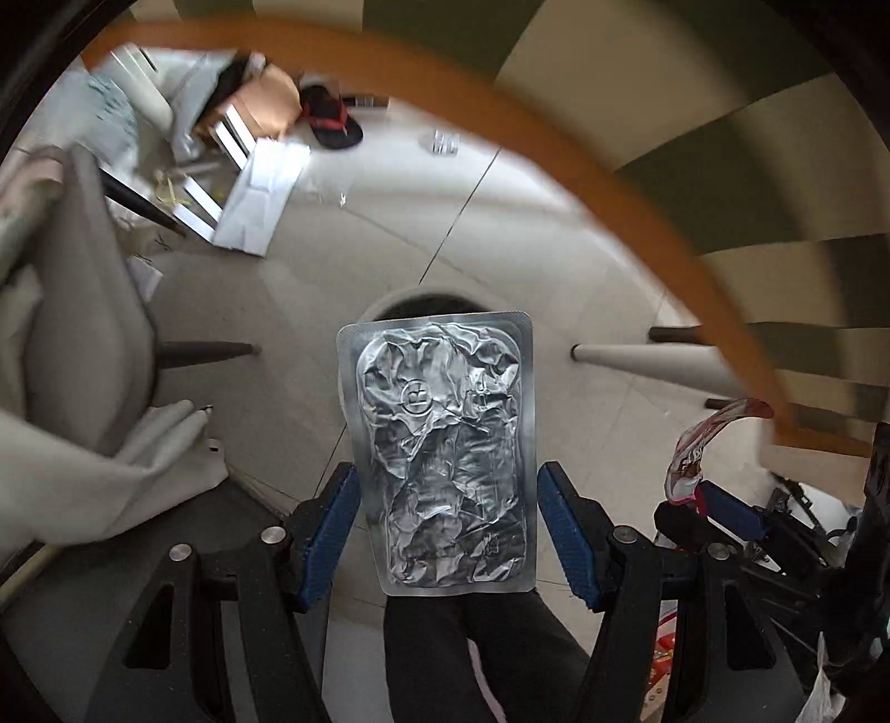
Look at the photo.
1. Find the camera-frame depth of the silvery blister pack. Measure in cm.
Around 10.5 centimeters.
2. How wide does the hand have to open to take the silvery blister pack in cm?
Around 5.9 centimeters.
